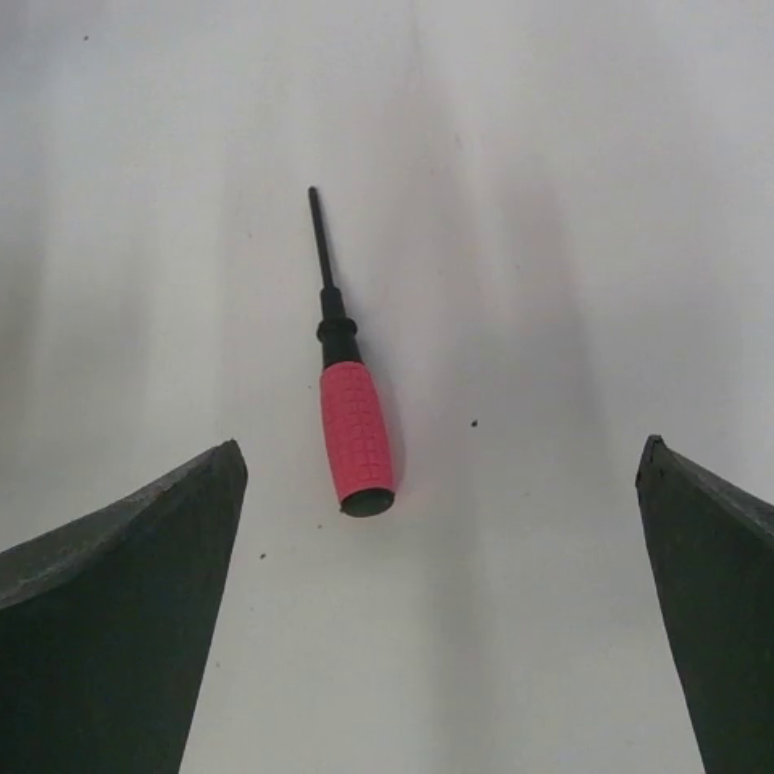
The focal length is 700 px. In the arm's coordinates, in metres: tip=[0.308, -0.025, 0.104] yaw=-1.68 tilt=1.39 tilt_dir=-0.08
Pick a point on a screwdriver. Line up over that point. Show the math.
Screwdriver: at (352, 423)
Where the gripper would land: (496, 569)
Error right in the image ~ -0.044 m
Error up in the image ~ 0.046 m
Image right, in the arm's axes = (cos(yaw), sin(yaw)) = (cos(-1.68), sin(-1.68)) = (-0.109, -0.994)
Image up, in the arm's axes = (-sin(yaw), cos(yaw)) = (0.994, -0.109)
Move = error right * image right + error up * image up = -0.044 * (-0.109, -0.994) + 0.046 * (0.994, -0.109) = (0.051, 0.039) m
New position = tip + move = (0.308, -0.025) + (0.051, 0.039) = (0.359, 0.014) m
Length of the move = sqrt(0.051**2 + 0.039**2) = 0.064 m
Lined up before moving (within 0.02 m)? 0.064 >= 0.02, so no
